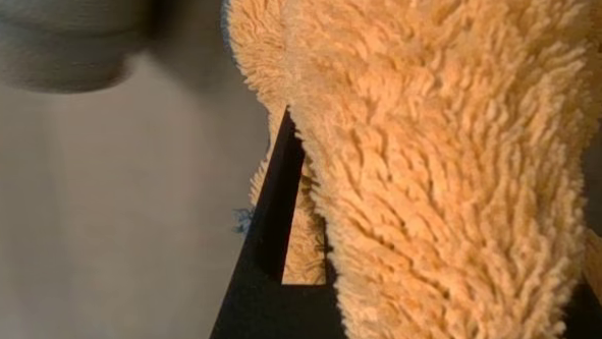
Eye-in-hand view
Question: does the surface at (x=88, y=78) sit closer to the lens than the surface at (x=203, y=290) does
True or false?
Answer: True

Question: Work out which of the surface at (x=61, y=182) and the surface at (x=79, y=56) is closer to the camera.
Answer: The surface at (x=79, y=56) sits closer.

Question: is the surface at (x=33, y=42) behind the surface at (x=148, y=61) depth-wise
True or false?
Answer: False

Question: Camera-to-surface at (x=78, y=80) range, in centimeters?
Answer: About 27.9 centimetres.

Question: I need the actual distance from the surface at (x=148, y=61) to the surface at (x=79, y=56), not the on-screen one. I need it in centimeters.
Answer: Somewhere around 5.2 centimetres.

